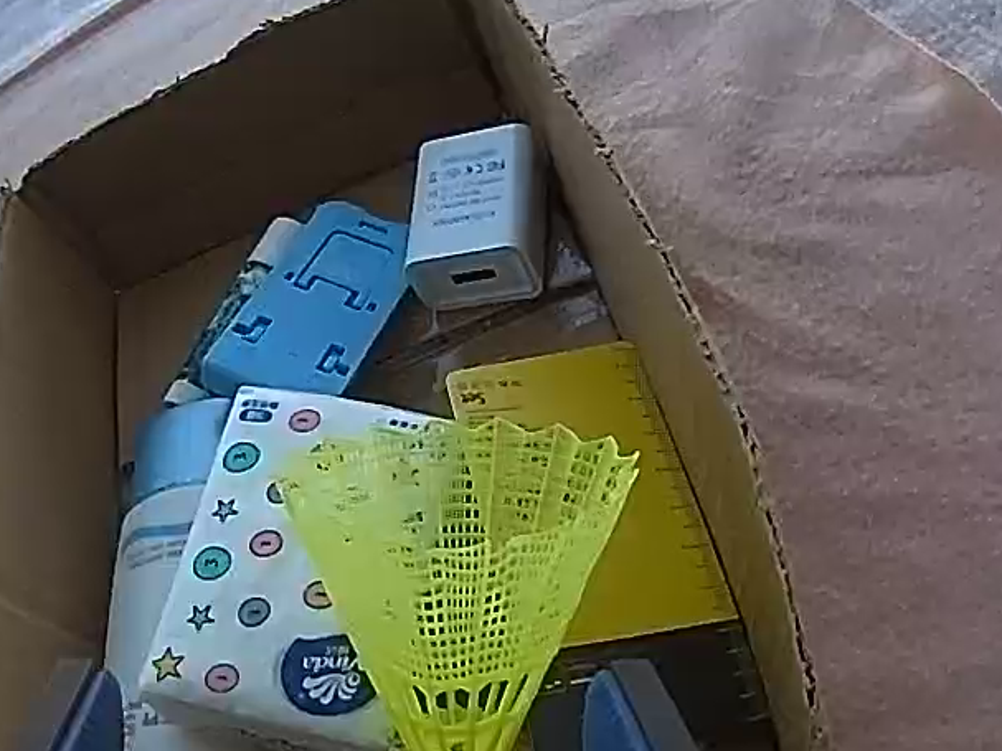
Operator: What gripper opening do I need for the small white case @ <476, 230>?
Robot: roughly 0.035 metres
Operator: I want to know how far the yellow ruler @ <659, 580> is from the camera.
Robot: roughly 0.202 metres
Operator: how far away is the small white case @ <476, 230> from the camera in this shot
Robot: roughly 0.262 metres
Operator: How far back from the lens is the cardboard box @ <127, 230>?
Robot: roughly 0.334 metres
